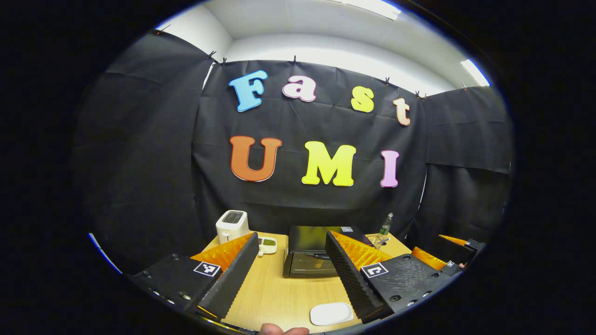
### What is the distance between the camera and point (283, 159) (cm)?
approximately 88.3cm

### Who's farther from the camera here, point (279, 274) or point (298, 97)?
point (298, 97)

### Does point (313, 91) lie beyond 51cm of the camera?
yes

### Range to point (262, 188) (cm)?
approximately 88.8cm

### What's the distance from my viewpoint to point (236, 192) (cm)?
approximately 85.5cm

### Checking: how far is point (262, 188) from point (298, 97) (cm)?
approximately 69.1cm

### Estimate the distance from the camera to point (303, 107). (Unit: cm)
approximately 85.1cm

### In three-dimensional space, how far apart are point (236, 192) and point (303, 107) (cm)?
approximately 73.0cm

